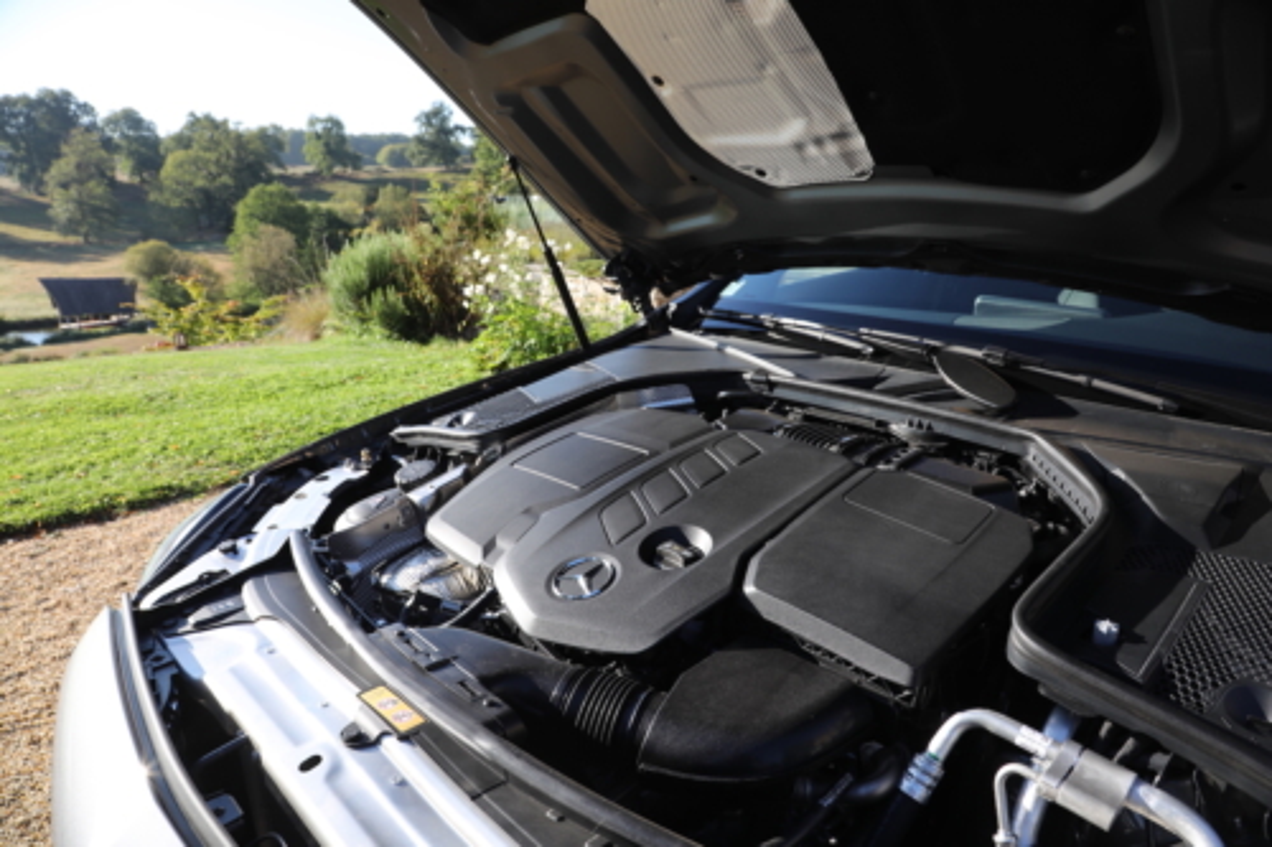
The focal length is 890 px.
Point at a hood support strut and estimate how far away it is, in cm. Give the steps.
Location: (550, 260)
Edges: (510, 156), (586, 349)
Size in pixels = √((586 − 510)² + (349 − 156)²) = 207 px
Actual size ≈ 35.1 cm
Depth = focal length × actual size ÷ size in pixels = 890 × 35.1 ÷ 207 = 150.9 cm
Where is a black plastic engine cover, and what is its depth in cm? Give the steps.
Location: (627, 522)
Edges: (459, 558), (850, 471)
Size in pixels = √((850 − 459)² + (558 − 471)²) = 401 px
Actual size ≈ 43.8 cm
Depth = focal length × actual size ÷ size in pixels = 890 × 43.8 ÷ 401 = 97.2 cm
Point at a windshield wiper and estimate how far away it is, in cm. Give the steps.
Location: (927, 354)
Edges: (703, 309), (1176, 405)
Size in pixels = √((1176 − 703)² + (405 − 309)²) = 483 px
Actual size ≈ 66.8 cm
Depth = focal length × actual size ÷ size in pixels = 890 × 66.8 ÷ 483 = 123.1 cm
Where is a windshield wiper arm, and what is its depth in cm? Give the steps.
Location: (1016, 364)
Edges: (858, 331), (1179, 405)
Size in pixels = √((1179 − 858)² + (405 − 331)²) = 329 px
Actual size ≈ 41.9 cm
Depth = focal length × actual size ÷ size in pixels = 890 × 41.9 ÷ 329 = 113.3 cm
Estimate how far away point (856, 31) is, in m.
0.886
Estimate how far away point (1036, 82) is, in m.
0.876
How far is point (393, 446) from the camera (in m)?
1.339
